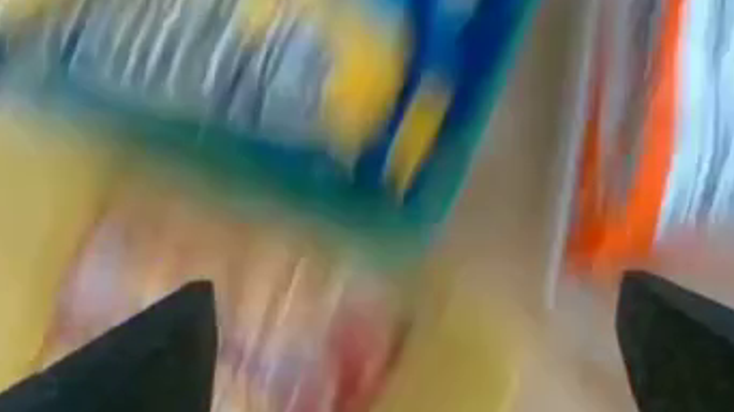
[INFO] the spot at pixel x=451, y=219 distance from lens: 25.0 cm
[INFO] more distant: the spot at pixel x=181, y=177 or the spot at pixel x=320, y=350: the spot at pixel x=181, y=177
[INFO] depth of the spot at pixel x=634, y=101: 17.7 cm
